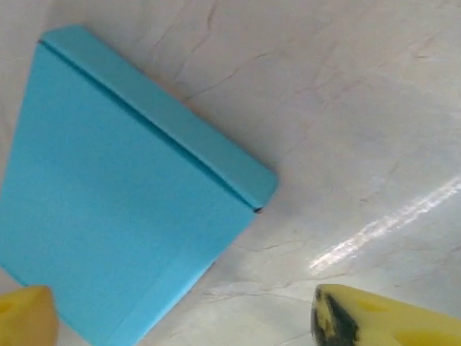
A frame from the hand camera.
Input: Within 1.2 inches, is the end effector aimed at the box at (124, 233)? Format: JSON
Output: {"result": false}
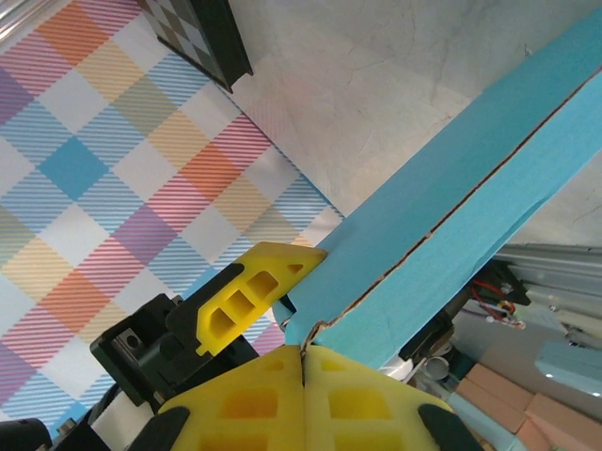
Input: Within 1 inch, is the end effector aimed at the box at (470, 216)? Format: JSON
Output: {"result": false}
